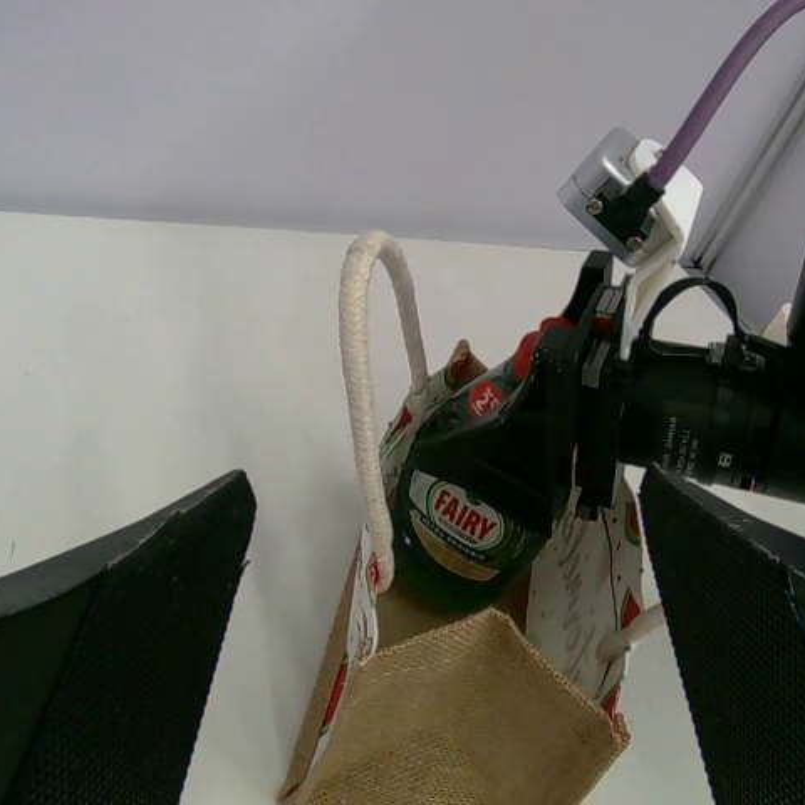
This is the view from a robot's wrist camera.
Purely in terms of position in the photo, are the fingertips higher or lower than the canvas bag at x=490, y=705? higher
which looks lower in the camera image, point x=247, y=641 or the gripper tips point x=247, y=641
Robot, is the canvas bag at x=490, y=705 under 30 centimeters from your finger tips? yes
